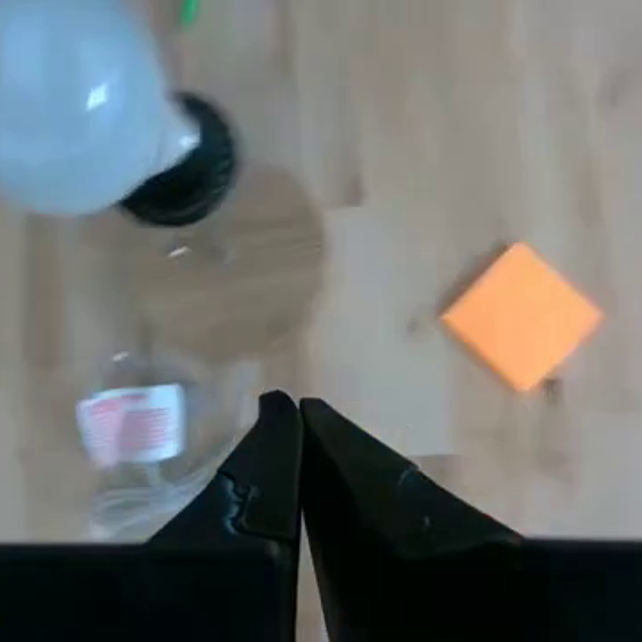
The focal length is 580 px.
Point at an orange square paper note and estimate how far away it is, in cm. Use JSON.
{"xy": [523, 320], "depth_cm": 39.6}
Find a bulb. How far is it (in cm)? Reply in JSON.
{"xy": [63, 123], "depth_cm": 13.3}
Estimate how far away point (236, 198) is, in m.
0.428
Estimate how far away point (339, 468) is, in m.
0.075
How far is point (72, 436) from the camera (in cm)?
41.9
